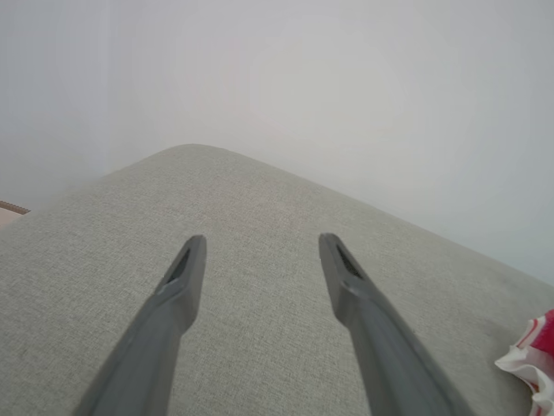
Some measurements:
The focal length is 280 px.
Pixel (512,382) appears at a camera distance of 25.8 cm.
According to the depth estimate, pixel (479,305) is 33.7 cm from the camera.
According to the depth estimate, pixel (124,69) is 66.9 cm from the camera.
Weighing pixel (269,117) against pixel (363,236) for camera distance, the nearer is pixel (363,236).
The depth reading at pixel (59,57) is 58.2 cm.
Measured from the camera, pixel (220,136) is 68.6 cm away.
